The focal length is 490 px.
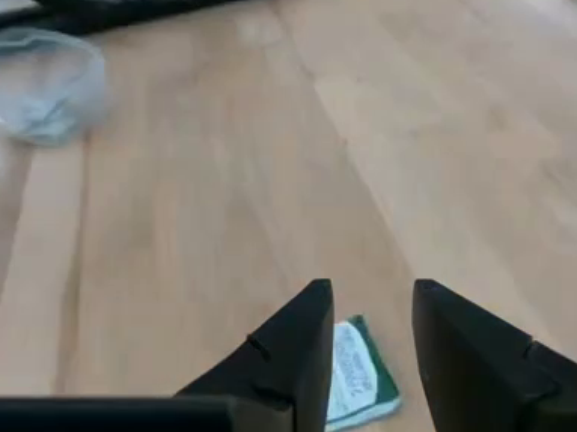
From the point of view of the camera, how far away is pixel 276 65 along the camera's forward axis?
17.64 inches

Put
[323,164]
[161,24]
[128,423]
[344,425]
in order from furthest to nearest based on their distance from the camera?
1. [161,24]
2. [323,164]
3. [344,425]
4. [128,423]

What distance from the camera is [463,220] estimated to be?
0.29 meters

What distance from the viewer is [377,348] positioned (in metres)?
0.24

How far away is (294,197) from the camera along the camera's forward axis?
324 mm

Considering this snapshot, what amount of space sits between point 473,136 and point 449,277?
0.13 metres

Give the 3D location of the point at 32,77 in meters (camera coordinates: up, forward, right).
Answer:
(0.136, 0.494, -0.251)

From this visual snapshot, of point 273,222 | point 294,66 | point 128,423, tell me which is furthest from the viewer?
point 294,66

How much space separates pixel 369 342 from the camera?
0.24 metres

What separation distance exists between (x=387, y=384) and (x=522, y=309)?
0.08m

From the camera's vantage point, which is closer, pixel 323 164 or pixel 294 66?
pixel 323 164

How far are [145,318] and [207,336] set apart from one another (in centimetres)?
4.0

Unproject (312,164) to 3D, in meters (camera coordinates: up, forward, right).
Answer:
(0.036, 0.345, 0.017)

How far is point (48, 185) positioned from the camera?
1.229 feet

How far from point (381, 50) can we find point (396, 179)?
0.17m

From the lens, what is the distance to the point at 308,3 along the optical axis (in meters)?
0.53

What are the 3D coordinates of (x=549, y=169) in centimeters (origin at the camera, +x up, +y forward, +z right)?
(3.0, 30.5, 16.9)

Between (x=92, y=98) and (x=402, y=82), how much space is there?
267mm

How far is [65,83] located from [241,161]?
215mm

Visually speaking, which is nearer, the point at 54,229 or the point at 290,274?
the point at 290,274

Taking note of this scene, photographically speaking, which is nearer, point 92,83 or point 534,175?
point 534,175

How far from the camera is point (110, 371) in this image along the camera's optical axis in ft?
0.84

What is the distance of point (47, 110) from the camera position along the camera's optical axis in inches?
16.29
